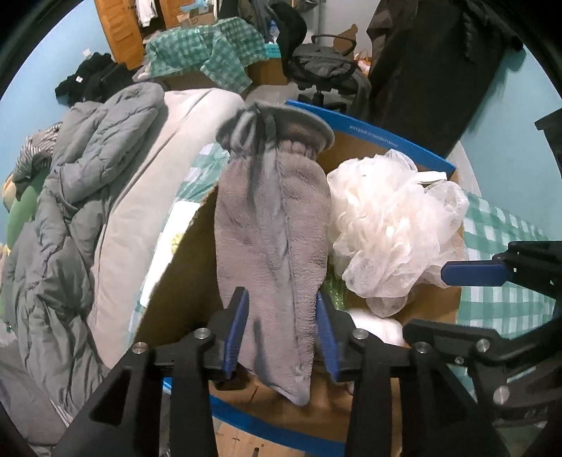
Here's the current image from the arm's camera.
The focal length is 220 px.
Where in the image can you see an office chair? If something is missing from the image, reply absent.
(323, 67)
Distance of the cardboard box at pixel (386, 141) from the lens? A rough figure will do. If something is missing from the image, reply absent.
8 inches.
